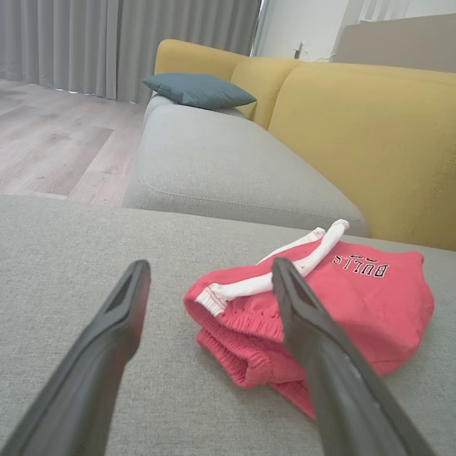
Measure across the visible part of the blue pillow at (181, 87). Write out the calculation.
True span ≈ 65.4 cm
Edge pixels: (142, 80), (255, 100)
Span in pixels = √((255 − 142)² + (100 − 80)²) = 115 px
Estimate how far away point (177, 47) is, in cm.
256.2
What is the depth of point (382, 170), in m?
0.752
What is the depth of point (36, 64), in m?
3.159
